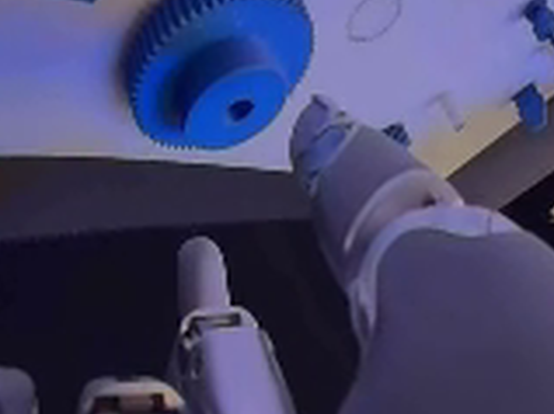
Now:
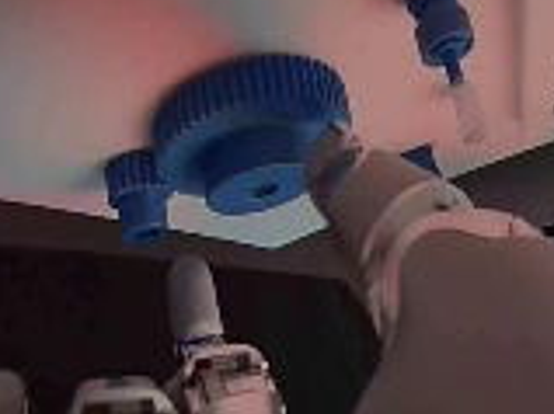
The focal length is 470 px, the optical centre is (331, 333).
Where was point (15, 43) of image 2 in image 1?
[370, 74]
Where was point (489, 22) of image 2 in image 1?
out of view
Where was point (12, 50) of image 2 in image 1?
[366, 77]
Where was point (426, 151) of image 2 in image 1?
[534, 86]
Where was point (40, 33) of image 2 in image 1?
[381, 67]
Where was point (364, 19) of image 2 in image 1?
[506, 27]
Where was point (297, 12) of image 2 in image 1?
[480, 33]
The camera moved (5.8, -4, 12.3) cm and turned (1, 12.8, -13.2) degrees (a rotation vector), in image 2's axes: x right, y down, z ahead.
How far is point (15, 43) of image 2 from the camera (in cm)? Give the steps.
In image 1: (370, 74)
Lens distortion: too large to triangulate
Depth by eye ≈ 7.7 cm
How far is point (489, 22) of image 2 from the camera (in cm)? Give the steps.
In image 1: out of view, so can't triangulate
Depth by eye ≈ 11.8 cm
